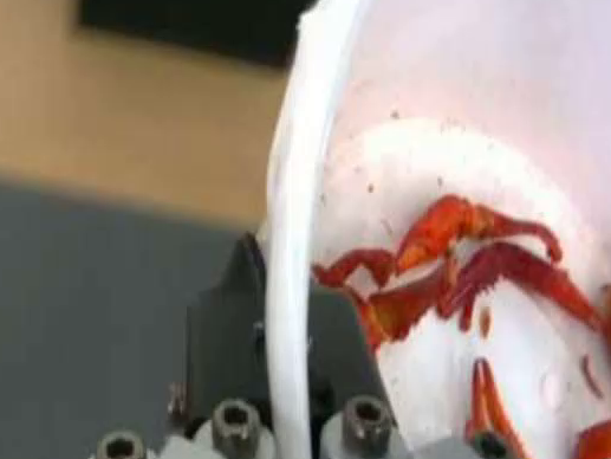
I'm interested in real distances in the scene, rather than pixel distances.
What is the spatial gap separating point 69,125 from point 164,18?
0.121 meters

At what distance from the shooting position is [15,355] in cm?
35.9

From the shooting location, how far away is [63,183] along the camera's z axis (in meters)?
0.442

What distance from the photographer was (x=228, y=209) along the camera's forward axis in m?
0.493

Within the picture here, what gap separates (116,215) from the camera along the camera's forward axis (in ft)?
1.460

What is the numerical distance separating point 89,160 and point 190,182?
87 millimetres

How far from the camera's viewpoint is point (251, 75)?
592 mm

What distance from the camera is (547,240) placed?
250 mm

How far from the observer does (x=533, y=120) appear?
25.1 centimetres

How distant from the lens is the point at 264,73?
0.599 meters

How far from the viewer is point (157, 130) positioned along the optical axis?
0.507 m

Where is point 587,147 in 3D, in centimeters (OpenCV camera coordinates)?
(11.1, -2.4, 25.3)

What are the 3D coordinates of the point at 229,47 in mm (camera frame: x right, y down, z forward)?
(-76, -133, 567)

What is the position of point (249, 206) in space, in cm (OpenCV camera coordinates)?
(-5.0, -1.5, 50.4)
